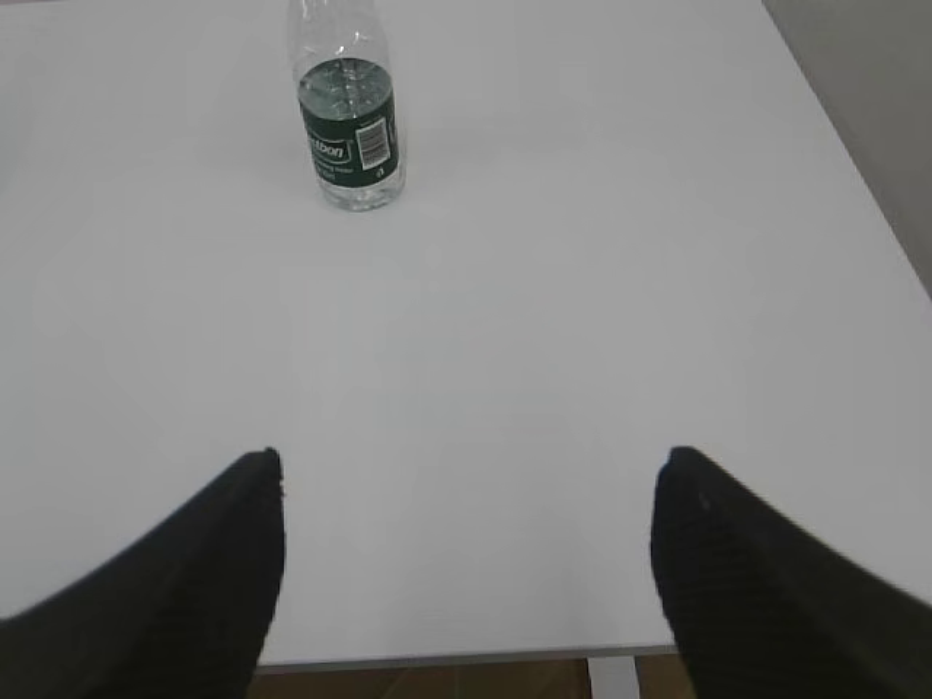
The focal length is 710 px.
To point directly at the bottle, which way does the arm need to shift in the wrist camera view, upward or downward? Up.
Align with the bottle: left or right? Left.
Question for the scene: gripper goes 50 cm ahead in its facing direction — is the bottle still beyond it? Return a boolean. False
